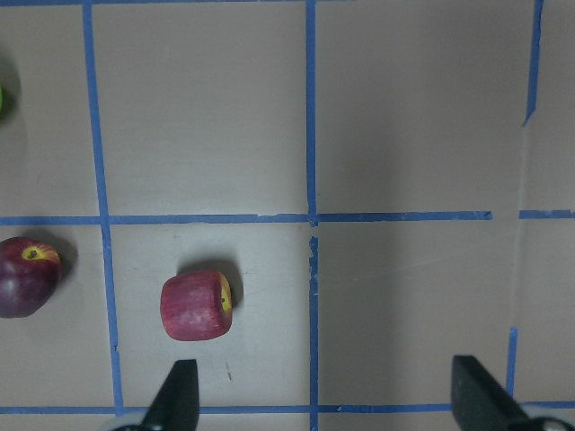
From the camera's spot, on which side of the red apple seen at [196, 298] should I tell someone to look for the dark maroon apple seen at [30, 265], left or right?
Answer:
left
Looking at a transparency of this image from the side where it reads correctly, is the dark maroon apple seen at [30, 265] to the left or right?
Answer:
left
